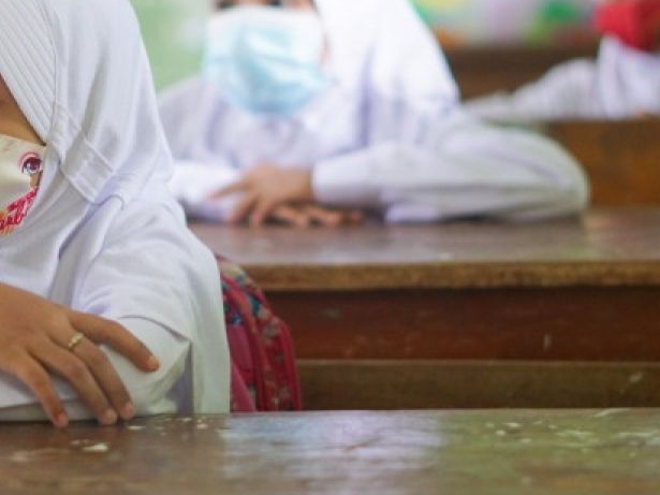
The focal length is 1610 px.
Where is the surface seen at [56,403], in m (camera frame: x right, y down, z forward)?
(-0.23, 0.13, 1.34)

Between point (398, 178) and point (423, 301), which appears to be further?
point (398, 178)

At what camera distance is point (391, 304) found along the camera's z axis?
211cm

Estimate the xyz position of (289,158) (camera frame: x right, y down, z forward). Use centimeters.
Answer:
(-8, -16, 297)

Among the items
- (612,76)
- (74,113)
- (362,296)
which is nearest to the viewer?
(74,113)

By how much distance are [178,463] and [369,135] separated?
189cm

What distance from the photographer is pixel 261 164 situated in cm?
283

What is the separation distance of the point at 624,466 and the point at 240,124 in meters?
1.90

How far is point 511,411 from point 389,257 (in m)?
0.80

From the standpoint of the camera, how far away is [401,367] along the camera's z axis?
2.08 m

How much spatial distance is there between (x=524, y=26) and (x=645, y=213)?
13.9 ft

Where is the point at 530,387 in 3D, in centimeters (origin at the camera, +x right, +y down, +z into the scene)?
(25, 17, 205)

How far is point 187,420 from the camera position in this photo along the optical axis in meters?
1.34

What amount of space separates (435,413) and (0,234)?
1.62 ft

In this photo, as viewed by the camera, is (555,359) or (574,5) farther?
(574,5)

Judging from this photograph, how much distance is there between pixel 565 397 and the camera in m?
2.05

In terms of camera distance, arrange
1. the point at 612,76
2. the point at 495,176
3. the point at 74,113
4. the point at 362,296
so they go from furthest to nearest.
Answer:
the point at 612,76
the point at 495,176
the point at 362,296
the point at 74,113

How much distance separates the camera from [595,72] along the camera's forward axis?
4.86 m

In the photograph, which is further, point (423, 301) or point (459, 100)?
point (459, 100)

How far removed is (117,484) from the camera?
3.66ft

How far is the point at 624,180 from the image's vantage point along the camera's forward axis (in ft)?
11.4

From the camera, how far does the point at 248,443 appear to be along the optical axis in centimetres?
124

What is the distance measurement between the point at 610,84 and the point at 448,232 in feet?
7.64
